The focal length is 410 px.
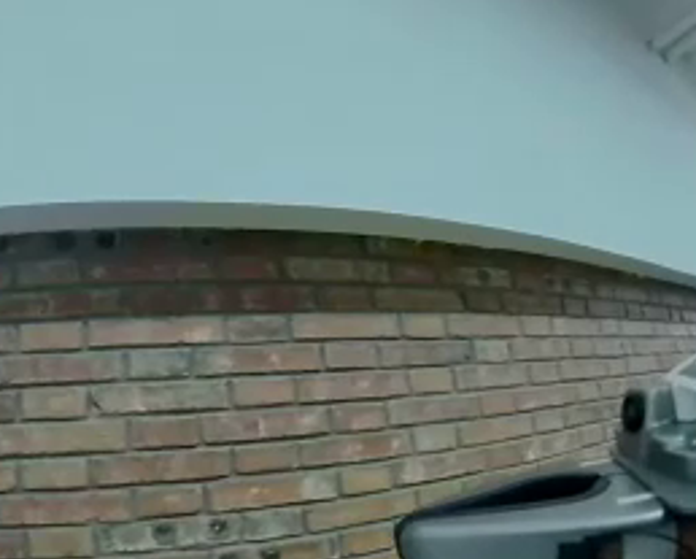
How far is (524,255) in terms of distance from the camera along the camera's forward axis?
43.07 inches

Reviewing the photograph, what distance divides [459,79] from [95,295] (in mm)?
919

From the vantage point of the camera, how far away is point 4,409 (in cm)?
46.4

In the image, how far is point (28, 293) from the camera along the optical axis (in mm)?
545

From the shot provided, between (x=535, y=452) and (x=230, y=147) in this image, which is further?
(x=535, y=452)

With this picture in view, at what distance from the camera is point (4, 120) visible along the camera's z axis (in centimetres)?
49.1

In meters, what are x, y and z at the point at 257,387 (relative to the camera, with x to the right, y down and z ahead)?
(-0.151, 0.183, 0.669)

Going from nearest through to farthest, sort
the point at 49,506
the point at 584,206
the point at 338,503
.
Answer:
1. the point at 49,506
2. the point at 338,503
3. the point at 584,206

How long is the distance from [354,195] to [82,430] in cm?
59.8

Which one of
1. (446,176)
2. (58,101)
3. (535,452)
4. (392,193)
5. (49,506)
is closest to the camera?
(49,506)

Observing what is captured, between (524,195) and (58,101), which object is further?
(524,195)

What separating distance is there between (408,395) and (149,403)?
1.623ft

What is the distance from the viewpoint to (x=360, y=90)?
31.96 inches

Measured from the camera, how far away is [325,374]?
73.4 cm

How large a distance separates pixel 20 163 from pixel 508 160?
950mm

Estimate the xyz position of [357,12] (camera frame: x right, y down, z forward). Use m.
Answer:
(0.048, -0.608, 0.908)

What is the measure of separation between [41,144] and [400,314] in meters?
0.714

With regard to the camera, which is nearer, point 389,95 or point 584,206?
point 389,95

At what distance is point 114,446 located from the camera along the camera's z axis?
0.527m

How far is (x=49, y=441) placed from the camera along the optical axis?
0.482 metres

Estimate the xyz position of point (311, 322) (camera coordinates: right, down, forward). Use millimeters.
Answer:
(-65, 79, 757)

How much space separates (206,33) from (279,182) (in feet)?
1.128

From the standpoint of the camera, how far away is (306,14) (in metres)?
0.834
